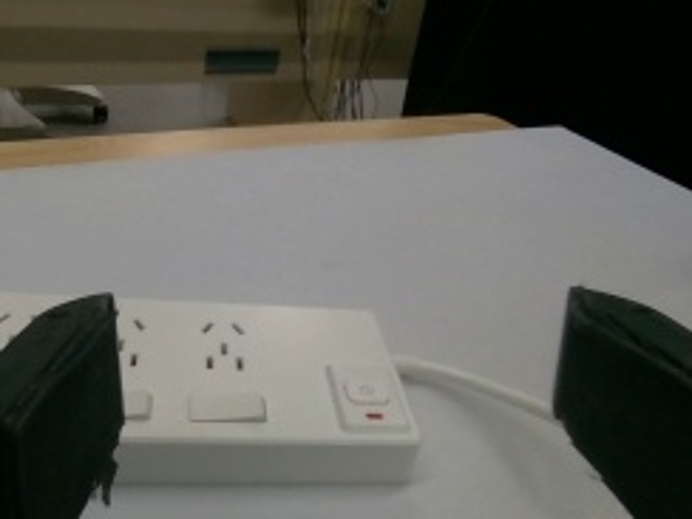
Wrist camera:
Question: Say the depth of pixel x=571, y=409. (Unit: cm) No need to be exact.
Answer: 10

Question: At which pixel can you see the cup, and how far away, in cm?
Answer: No cup in view.

